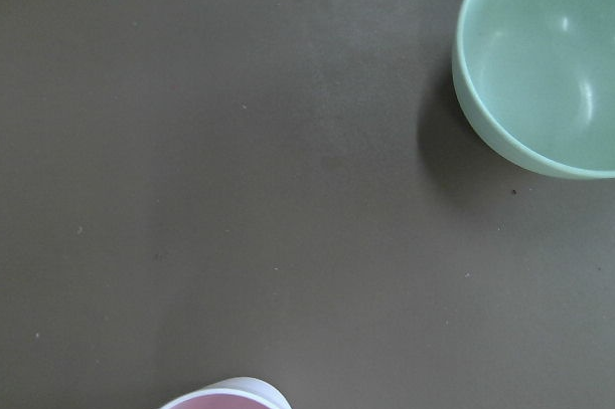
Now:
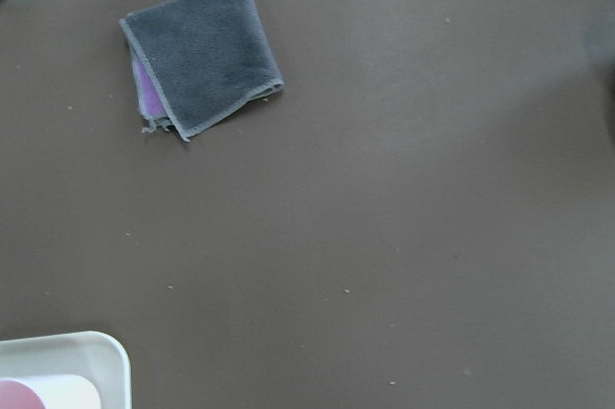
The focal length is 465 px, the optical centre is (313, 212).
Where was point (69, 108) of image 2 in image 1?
out of view
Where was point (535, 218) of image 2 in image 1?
[284, 229]
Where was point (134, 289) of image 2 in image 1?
out of view
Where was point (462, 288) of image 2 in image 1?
[150, 304]
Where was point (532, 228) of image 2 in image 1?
[275, 242]
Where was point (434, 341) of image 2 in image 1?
[86, 370]
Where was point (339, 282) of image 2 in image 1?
out of view
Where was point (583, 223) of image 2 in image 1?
[345, 251]
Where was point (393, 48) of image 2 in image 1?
out of view
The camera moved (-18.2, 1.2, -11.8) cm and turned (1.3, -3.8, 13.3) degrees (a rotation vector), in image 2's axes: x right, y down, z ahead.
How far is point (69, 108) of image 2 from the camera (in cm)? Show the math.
Same point in image 1: out of view, so can't triangulate
Depth ≈ 44.1 cm
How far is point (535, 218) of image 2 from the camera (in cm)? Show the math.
Same point in image 1: (284, 229)
Lens distortion: small
Without the rotation = (284, 229) rotated by (-1.3, 3.8, -13.3) degrees = (320, 242)
Shift in x = 320 - 535 = -215 px
Pixels from centre = 320 - 313 = 7 px
Depth = (focal length · move right - pixels from centre · move ahead) / shift = (465 · (-18.2) - 7 · (-11.8)) / (-215) = (-8463 - (-82.6)) / (-215) = -8380.4 / (-215) = 39.0 cm
